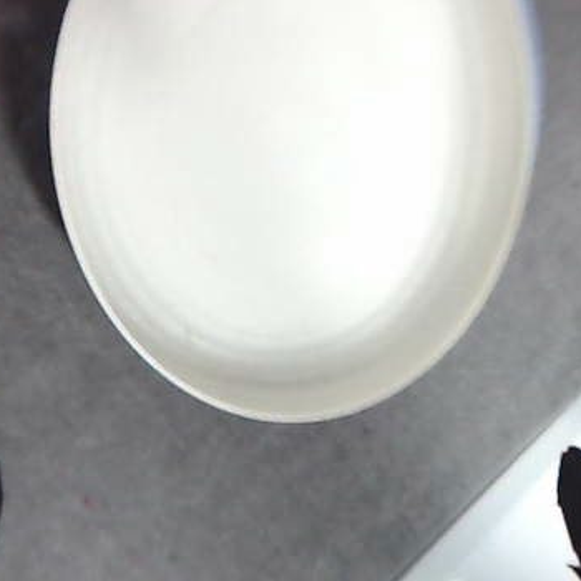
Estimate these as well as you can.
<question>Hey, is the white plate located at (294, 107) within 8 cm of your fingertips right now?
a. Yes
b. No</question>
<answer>b</answer>
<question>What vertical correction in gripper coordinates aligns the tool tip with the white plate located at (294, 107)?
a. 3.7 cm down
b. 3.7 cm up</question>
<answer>b</answer>
